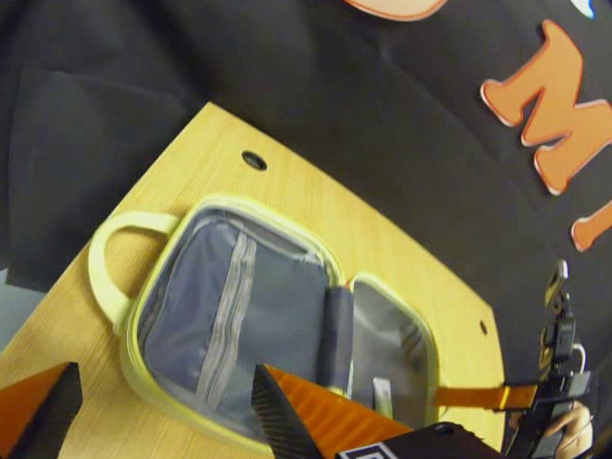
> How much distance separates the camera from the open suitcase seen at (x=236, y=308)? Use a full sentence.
The z-distance from the camera to the open suitcase seen at (x=236, y=308) is 0.388 metres.
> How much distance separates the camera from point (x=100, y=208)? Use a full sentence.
The z-distance from the camera to point (x=100, y=208) is 0.826 metres.
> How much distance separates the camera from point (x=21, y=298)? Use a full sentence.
The z-distance from the camera to point (x=21, y=298) is 0.882 metres.
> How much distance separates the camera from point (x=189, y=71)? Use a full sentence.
The z-distance from the camera to point (x=189, y=71) is 0.643 metres.
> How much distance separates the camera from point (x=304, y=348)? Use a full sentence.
The z-distance from the camera to point (x=304, y=348) is 0.409 metres.
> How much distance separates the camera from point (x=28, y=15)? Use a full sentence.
The z-distance from the camera to point (x=28, y=15) is 0.408 metres.
